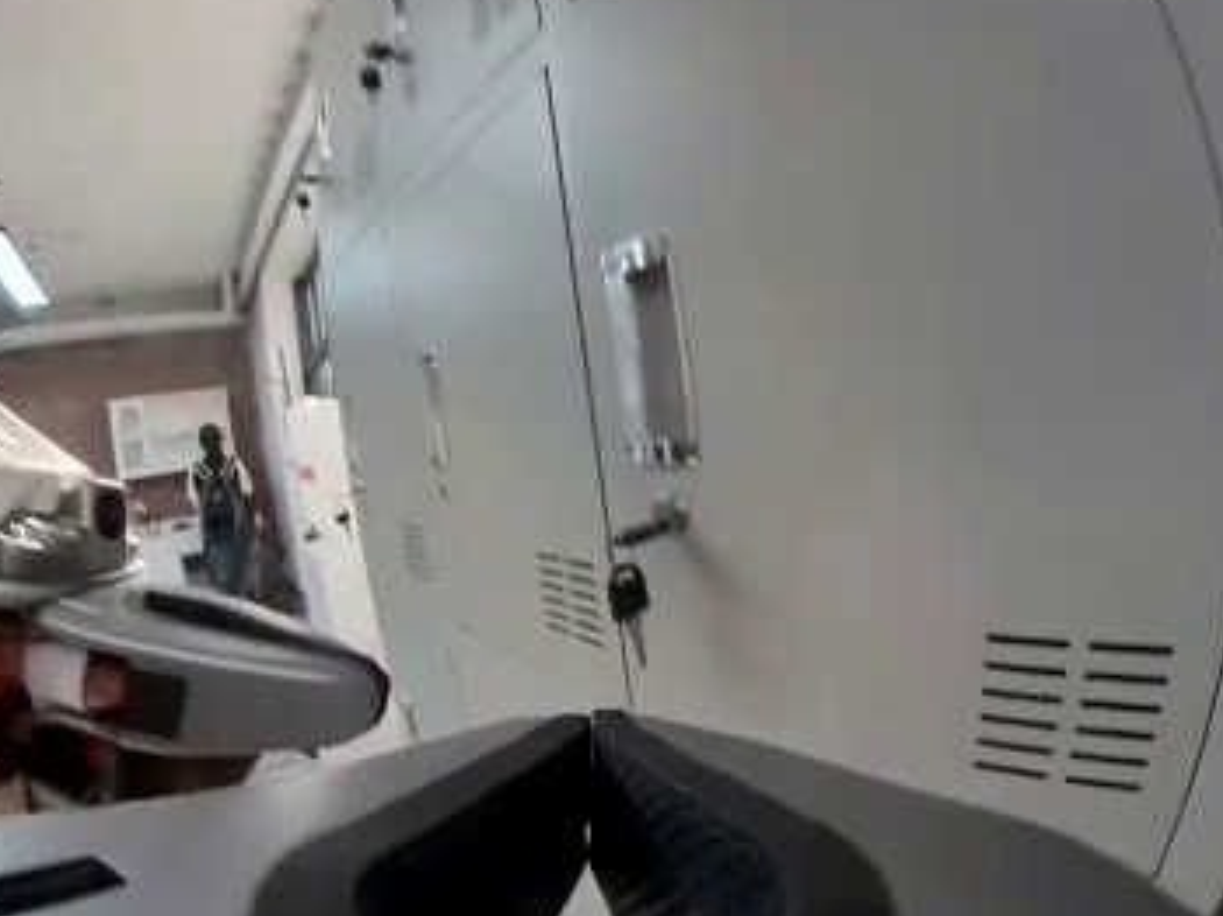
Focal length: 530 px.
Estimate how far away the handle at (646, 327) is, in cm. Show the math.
True span ≈ 11.9 cm
Edge pixels: (635, 238), (664, 471)
Span in pixels = √((664 − 635)² + (471 − 238)²) = 235 px
Depth = focal length × true span ÷ span in pixels = 530 × 11.9 ÷ 235 = 26.8 cm
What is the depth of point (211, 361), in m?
3.60
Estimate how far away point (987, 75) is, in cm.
12.7
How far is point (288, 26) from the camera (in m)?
1.63
